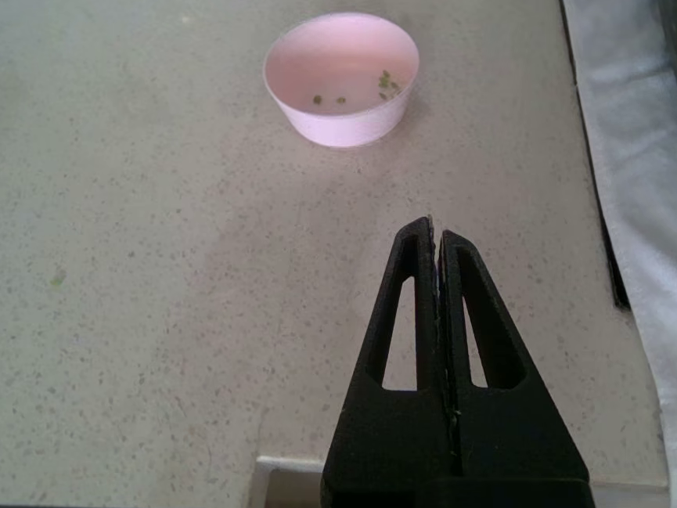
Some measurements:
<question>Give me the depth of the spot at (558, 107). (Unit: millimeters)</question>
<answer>Roughly 425 mm.</answer>
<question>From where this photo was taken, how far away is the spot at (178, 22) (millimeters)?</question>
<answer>Roughly 537 mm.</answer>
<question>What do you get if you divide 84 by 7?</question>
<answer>Dividing 84 by 7 gives 12.</answer>
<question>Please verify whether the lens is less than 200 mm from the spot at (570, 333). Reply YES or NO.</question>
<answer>NO.</answer>
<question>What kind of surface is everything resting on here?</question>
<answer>A pale speckled countertop</answer>
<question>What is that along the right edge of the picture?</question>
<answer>It is a piece of light grey or white fabric.</answer>
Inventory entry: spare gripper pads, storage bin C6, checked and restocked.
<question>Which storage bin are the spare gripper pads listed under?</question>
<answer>The spare gripper pads are listed under storage bin C6.</answer>
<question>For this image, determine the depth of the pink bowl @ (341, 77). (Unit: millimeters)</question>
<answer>Roughly 456 mm.</answer>
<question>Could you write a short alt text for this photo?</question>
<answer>A black two-fingered gripper points toward a pink bowl with a few small green bits inside, on a speckled counter.</answer>
